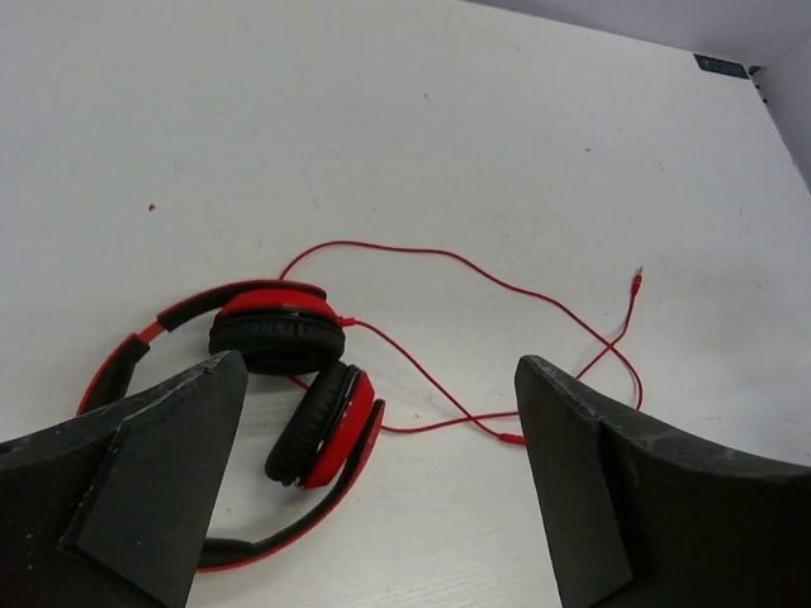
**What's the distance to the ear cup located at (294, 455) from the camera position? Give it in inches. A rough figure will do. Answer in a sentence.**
The ear cup located at (294, 455) has a depth from the camera of 12in.

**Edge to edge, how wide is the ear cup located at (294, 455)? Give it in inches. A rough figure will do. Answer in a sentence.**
The real-world width of the ear cup located at (294, 455) is close to 1in.

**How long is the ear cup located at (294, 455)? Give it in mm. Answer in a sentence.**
The span of the ear cup located at (294, 455) along its longest direction is 80mm.

